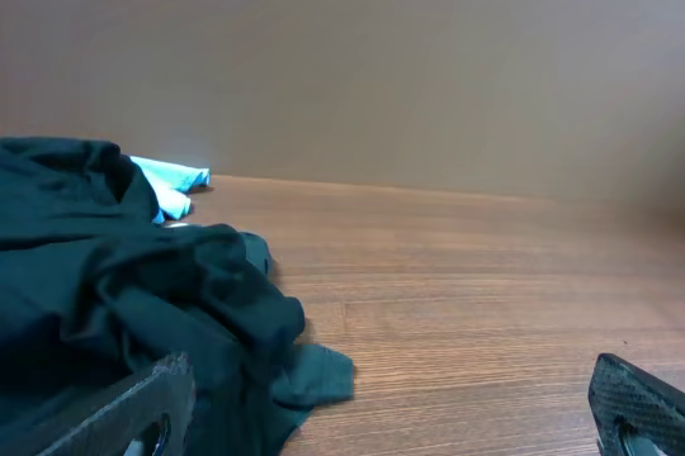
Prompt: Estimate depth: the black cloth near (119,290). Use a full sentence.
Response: The camera depth at the black cloth near (119,290) is 20.6 cm.

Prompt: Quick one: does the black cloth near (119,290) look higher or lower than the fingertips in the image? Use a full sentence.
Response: The black cloth near (119,290) is higher in the image.

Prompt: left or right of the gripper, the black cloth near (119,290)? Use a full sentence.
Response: Horizontally, the black cloth near (119,290) is offset from the gripper to the left.

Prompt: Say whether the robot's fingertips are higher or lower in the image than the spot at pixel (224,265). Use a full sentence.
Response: In the image, the robot's fingertips appear lower than the spot at pixel (224,265).

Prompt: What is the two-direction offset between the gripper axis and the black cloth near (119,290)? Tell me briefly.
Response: Go 13.8 cm to the left and 4.6 cm down.

